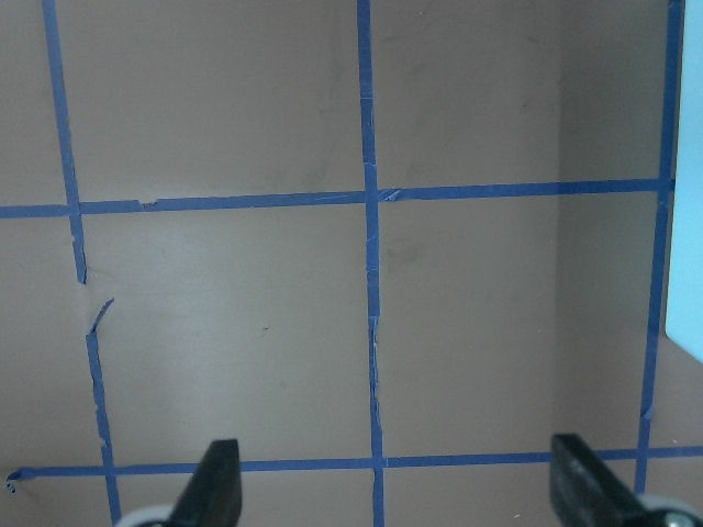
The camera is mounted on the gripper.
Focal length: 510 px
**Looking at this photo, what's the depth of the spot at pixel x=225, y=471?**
~5.1in

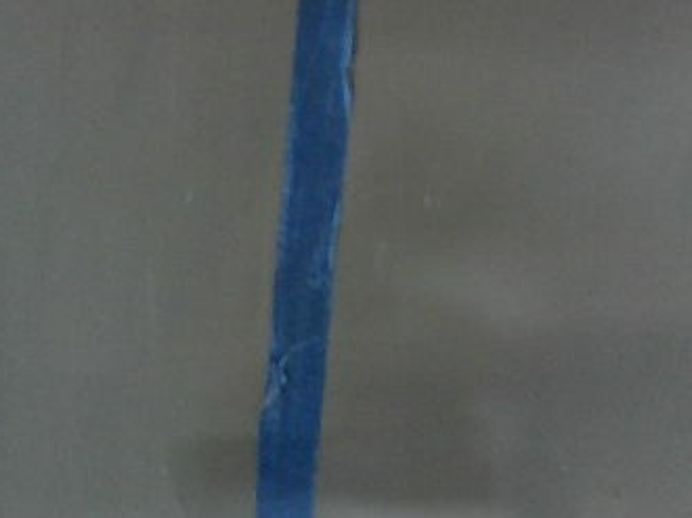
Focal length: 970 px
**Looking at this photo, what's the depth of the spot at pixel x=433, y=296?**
~6.8in

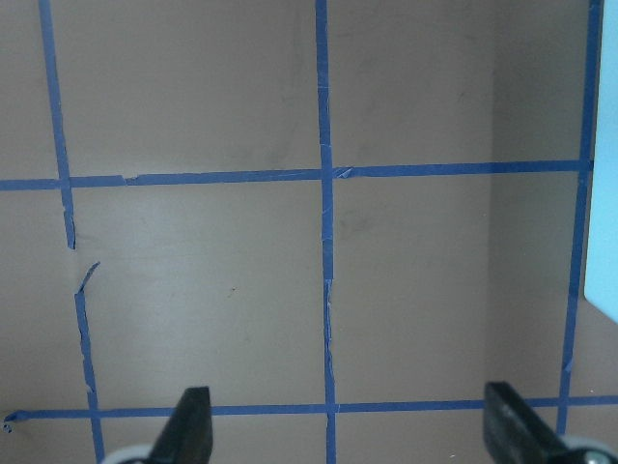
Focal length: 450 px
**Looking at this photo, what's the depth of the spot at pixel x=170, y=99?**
~15.9in

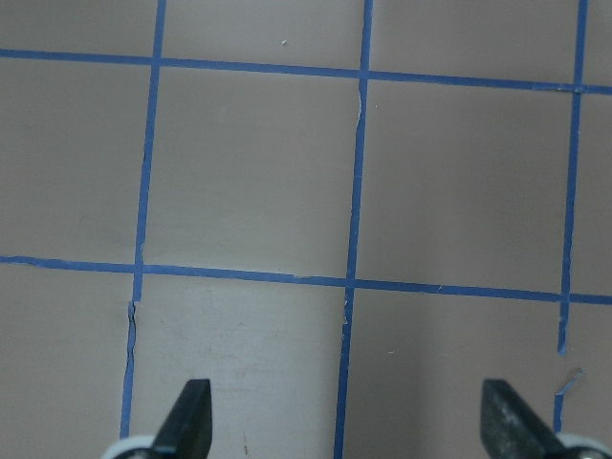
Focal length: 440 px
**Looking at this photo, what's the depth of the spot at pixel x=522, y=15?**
~20.0in

